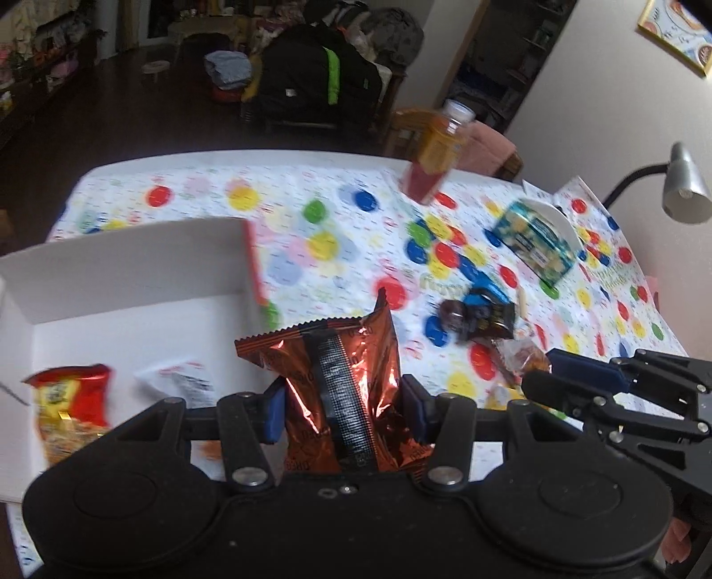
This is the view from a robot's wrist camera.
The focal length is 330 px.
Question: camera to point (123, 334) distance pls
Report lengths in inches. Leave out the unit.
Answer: 11.4

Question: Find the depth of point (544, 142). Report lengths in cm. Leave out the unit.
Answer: 98.6

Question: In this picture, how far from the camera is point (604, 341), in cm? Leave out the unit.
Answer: 49.6

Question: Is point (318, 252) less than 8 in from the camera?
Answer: No

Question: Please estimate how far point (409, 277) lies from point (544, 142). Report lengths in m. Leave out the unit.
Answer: 1.028

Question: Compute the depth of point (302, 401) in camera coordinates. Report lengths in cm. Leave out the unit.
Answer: 12.9

